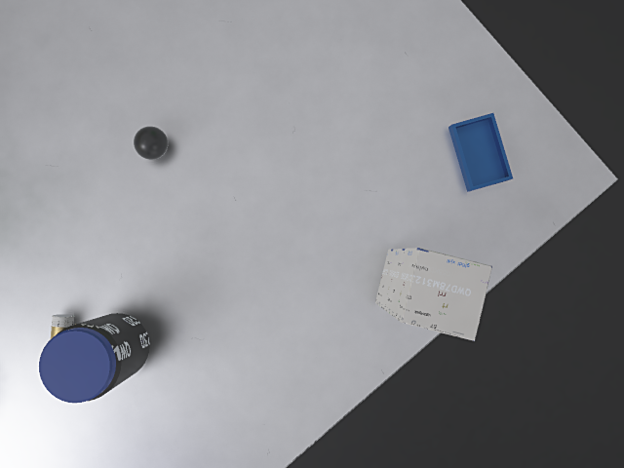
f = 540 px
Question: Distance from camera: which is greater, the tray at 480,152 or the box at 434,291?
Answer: I think the tray.

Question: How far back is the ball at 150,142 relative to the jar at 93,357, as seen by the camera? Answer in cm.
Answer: Something like 9.8 cm.

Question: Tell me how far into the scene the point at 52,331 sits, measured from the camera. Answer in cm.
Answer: It's about 68.5 cm away.

